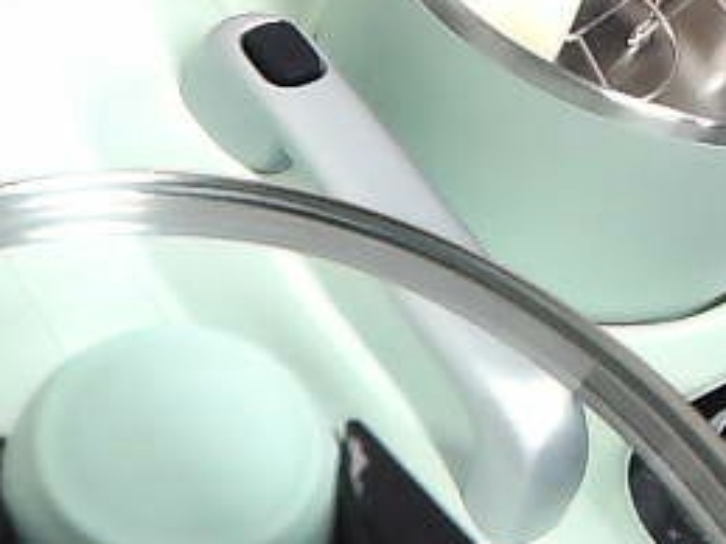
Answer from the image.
Q1. how far away is point (79, 155) from the camera in this shot
In metres, please.
A1. I'd estimate 0.322 meters.

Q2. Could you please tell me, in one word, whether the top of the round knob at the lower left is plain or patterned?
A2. Plain

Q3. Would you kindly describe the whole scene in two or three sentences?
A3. A clear lid with a shiny metal rim and a mint-green knob fills the lower left of the view. Behind it is a long silver and mint-green handle with a dark, rounded patch near its end. At the upper right is a mint-green pot-like container with a metal rim and some thin wire inside.

Q4. Could you work out the distance between point (556, 312) and the point at (651, 12) (metres)?
A4. Close to 0.245 meters.

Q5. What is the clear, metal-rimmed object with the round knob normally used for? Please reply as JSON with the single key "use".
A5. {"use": "covering a pot or pan while cooking"}

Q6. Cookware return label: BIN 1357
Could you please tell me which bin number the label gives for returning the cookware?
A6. Bin 1357

